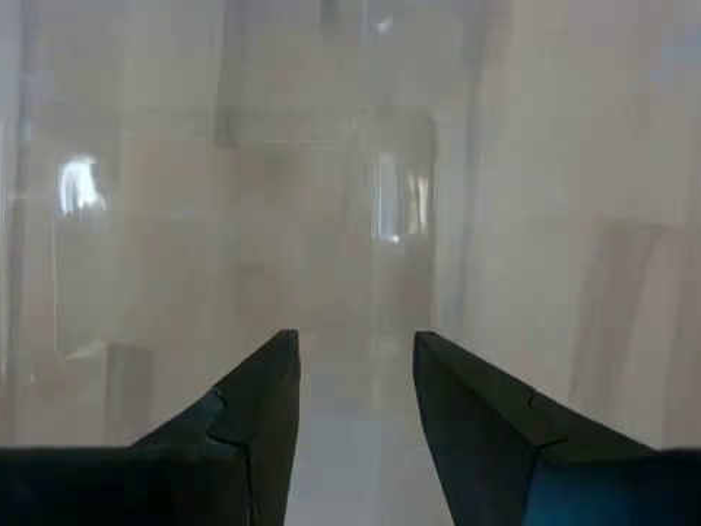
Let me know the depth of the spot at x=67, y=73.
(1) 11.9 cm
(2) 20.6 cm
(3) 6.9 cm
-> (2)
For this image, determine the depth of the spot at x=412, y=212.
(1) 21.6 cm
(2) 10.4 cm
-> (1)
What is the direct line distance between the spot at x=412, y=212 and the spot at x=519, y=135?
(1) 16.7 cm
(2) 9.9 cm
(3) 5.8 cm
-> (3)
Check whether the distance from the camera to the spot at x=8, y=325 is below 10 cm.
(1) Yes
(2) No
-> (2)
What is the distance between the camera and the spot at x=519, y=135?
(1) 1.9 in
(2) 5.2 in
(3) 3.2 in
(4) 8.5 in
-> (4)
